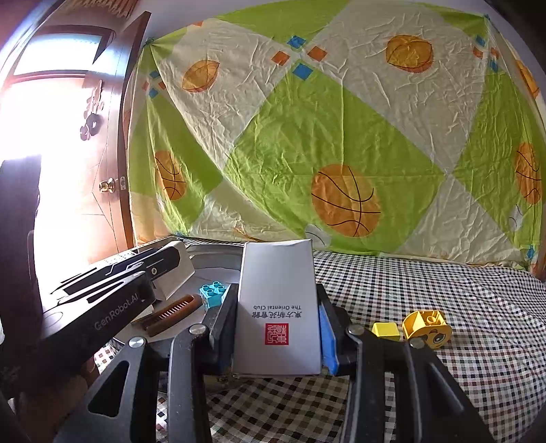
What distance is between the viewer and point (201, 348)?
67 mm

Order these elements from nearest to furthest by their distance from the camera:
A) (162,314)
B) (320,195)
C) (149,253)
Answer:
(149,253)
(162,314)
(320,195)

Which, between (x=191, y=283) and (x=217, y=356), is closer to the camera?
(x=217, y=356)

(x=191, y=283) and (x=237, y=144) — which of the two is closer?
(x=191, y=283)

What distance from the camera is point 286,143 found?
44.8 cm

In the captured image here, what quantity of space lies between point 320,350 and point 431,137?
0.465 m

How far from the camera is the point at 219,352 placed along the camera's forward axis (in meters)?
0.067

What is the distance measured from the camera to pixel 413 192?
37.0cm

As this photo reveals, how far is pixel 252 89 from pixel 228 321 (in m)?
0.519

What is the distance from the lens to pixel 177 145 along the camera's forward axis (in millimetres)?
567

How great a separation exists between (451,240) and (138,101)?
1061 millimetres

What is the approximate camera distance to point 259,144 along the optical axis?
0.473m

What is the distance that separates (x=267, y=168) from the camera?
479 mm

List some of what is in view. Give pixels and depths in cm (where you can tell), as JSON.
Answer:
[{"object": "brown comb", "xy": [173, 312], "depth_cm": 24.3}, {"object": "blue brick", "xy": [212, 295], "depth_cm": 24.6}, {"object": "white carton", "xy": [277, 307], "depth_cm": 9.5}, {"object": "checked table", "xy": [483, 381]}, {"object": "small yellow cube", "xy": [385, 330], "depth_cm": 18.4}, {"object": "yellow face block", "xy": [426, 324], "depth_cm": 16.6}]

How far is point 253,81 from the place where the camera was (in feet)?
1.439

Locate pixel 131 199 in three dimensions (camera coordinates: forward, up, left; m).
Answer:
(0.649, 0.088, 0.520)

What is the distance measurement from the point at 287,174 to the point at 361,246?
0.774 feet

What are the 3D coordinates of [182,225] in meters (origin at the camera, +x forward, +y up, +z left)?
(0.610, -0.010, 0.281)
